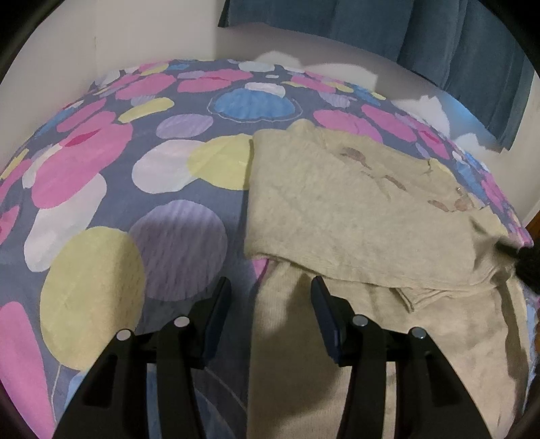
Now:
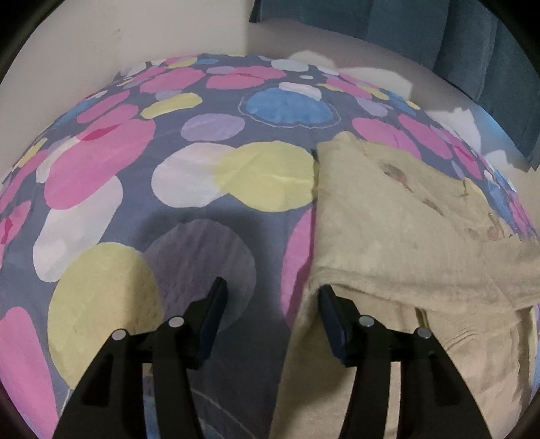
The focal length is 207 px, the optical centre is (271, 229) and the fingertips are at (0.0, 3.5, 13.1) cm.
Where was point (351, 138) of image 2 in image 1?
[308, 127]
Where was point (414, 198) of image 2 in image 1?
[373, 174]
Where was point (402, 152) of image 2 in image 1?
[362, 137]
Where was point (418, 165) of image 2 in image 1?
[378, 148]
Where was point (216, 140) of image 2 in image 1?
[188, 136]
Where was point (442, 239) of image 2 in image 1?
[402, 207]
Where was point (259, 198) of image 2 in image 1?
[226, 179]
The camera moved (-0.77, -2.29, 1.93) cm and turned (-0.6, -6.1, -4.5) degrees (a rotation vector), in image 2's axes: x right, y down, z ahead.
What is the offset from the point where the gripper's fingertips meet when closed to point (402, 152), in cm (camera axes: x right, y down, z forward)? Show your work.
Same point in image 1: (362, 137)
Lens distortion: too large to triangulate
Depth ≈ 23.9 cm
Right of the camera ≈ 18.9 cm
Down from the camera ≈ -11.2 cm
Offset = (right, down, depth) - fingertips = (18.9, -11.2, 23.9) - (0.0, 3.5, 13.1) = (18.9, -14.7, 10.8) cm
Between the fingers? no
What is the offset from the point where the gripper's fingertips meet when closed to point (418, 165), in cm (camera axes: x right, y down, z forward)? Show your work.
Same point in image 1: (378, 148)
Lens distortion: too large to triangulate
Depth ≈ 22.9 cm
Right of the camera ≈ 21.0 cm
Down from the camera ≈ -9.1 cm
Offset = (right, down, depth) - fingertips = (21.0, -9.1, 22.9) - (0.0, 3.5, 13.1) = (21.0, -12.6, 9.8) cm
Between the fingers? no
